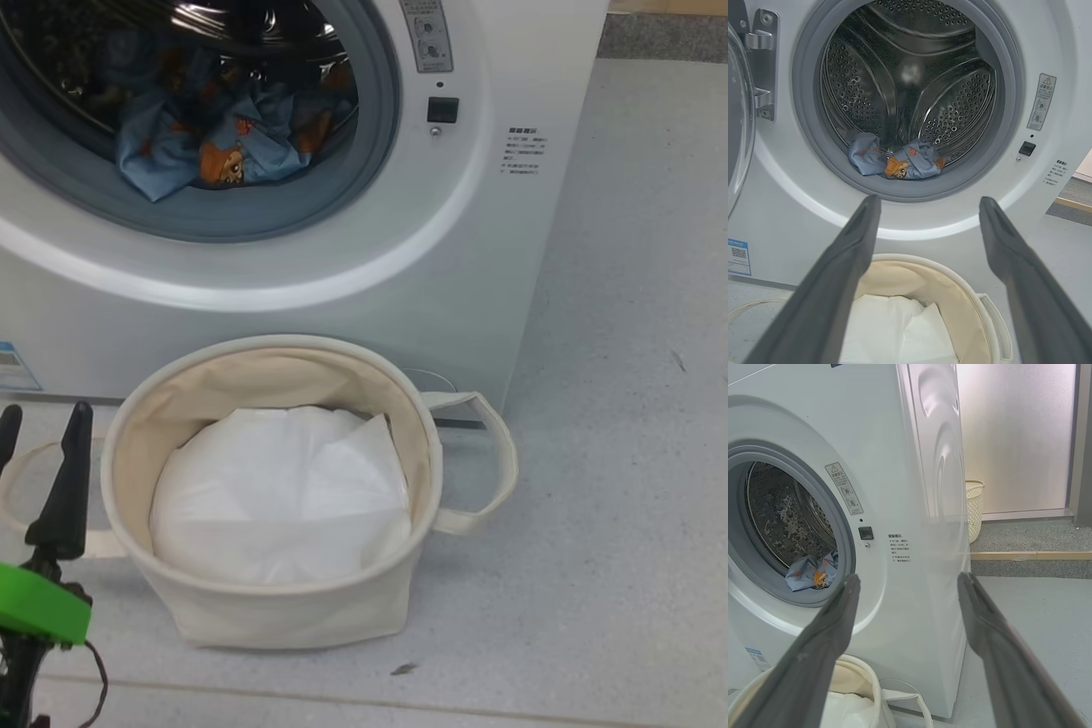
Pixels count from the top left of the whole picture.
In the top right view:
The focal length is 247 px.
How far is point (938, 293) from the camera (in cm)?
50.3
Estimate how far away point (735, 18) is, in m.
0.242
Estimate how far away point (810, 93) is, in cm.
33.9
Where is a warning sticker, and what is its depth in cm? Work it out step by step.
Pixel: (1043, 101)
Opposite edges: (1035, 130), (1049, 75)
Size in pixels = sqrt((1049 - 1035)^2 + (130 - 75)^2) = 57 px
True size ≈ 8.2 cm
Distance from the camera = focal length * true size / size in pixels = 247 * 8.2 / 57 = 35.5 cm
